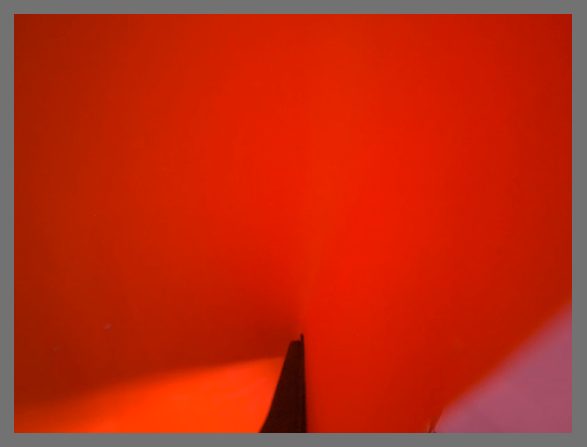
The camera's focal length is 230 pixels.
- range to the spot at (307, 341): 9.7 cm
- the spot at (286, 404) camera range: 6.3 cm
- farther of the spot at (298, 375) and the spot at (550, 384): The spot at (550, 384)
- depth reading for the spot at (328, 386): 7.6 cm
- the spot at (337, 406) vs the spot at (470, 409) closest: The spot at (337, 406)
